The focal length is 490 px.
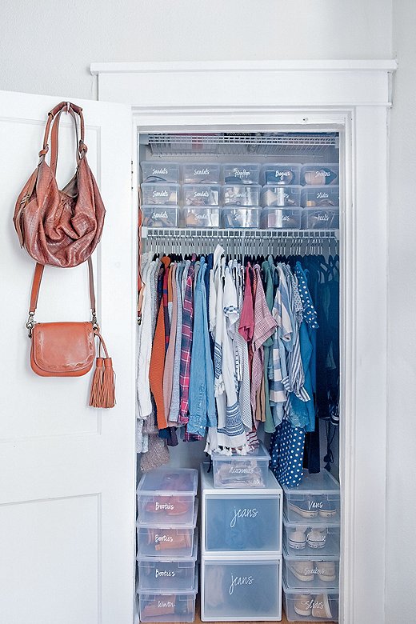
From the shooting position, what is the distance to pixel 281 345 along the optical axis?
2.21m

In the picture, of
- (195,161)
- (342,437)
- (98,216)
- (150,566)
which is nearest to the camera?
(98,216)

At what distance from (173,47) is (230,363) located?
1.26 metres

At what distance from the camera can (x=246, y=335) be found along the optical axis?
2199mm

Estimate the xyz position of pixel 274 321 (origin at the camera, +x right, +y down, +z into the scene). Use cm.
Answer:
(29, 4, 217)

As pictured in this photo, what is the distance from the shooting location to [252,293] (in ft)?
7.40

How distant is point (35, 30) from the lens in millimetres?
1718

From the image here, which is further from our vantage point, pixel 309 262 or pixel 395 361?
pixel 309 262

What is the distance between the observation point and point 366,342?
1.72 metres

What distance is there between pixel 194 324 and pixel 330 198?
2.88 ft

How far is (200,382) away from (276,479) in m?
0.62

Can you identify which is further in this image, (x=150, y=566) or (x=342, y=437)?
(x=150, y=566)

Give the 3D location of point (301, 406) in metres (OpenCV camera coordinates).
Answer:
(0.42, 0.42, 2.20)

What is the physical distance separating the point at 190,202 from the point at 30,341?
1.06 metres

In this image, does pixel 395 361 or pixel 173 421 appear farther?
pixel 173 421

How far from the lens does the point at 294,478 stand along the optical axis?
220 centimetres

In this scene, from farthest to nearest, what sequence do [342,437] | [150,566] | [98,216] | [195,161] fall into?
[195,161], [150,566], [342,437], [98,216]

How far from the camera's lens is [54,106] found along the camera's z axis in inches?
61.9

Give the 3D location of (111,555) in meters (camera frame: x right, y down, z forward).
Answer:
(-0.32, 0.81, 1.64)

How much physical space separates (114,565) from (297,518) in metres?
0.91

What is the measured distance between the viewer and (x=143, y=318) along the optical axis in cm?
218

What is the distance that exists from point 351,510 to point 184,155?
1.89 m

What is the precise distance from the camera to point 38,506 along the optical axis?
1574mm
